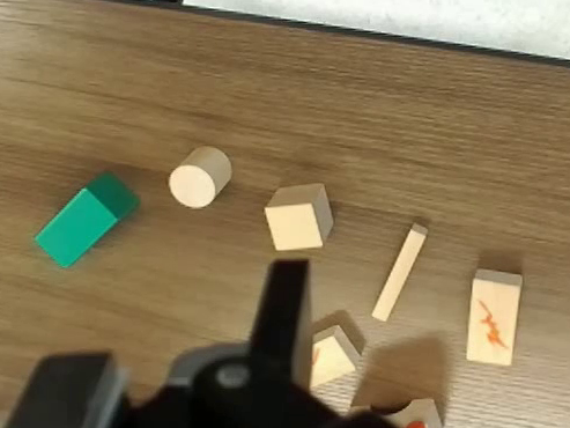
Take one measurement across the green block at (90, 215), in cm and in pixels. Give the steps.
Actual span: about 7.1 cm
Endpoints: (50, 256), (123, 183)
Span in the image = sqrt((123 - 50)^2 + (256 - 183)^2) = 103 px
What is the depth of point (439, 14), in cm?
107.9
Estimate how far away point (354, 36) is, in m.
0.479
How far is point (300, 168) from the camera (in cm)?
52.3
